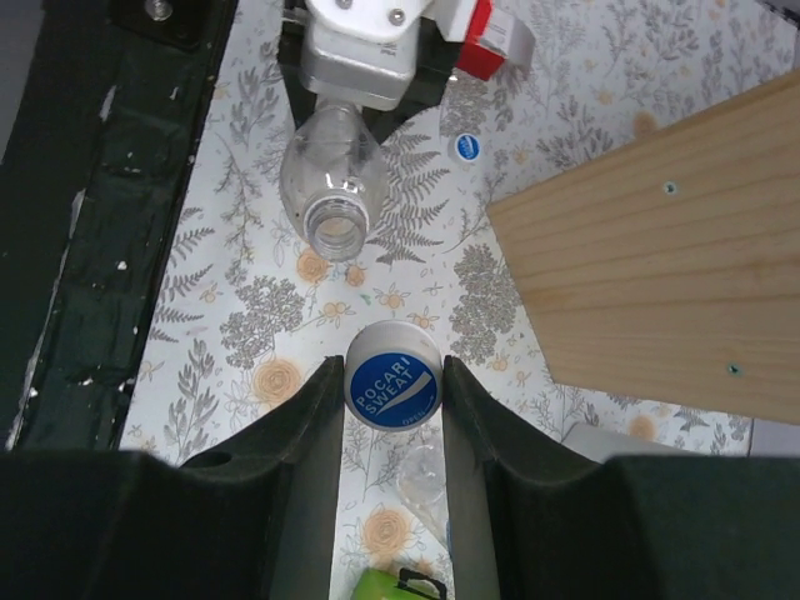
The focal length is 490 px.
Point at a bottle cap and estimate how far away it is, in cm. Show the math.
Position in the image: (393, 365)
Edges: (393, 320), (393, 430)
Apparent size = 430 - 320 = 110 px
Real size: about 3.2 cm
Depth = focal length * real size / apparent size = 490 * 3.2 / 110 = 14.3 cm
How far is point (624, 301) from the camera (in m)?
0.384
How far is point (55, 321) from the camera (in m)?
0.371
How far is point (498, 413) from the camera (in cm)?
10.2
